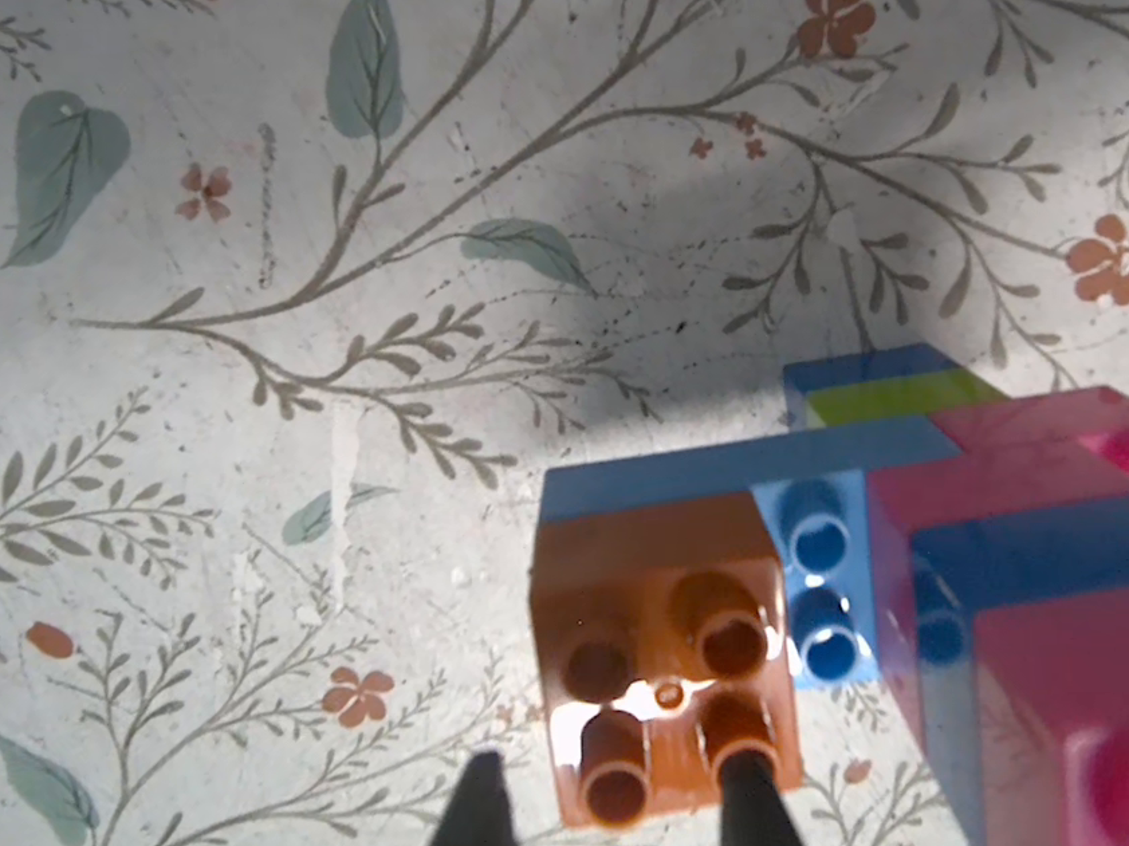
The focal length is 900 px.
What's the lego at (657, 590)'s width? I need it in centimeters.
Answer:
The physical width of the lego at (657, 590) comes out to 3.0 cm.
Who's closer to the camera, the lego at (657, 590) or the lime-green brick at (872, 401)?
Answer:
In this photo, of the lego at (657, 590) and the lime-green brick at (872, 401), the one closer to the camera is the lego.
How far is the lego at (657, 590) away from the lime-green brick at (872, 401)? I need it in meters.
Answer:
The distance separating the lego at (657, 590) and the lime-green brick at (872, 401) is roughly 0.060 m.
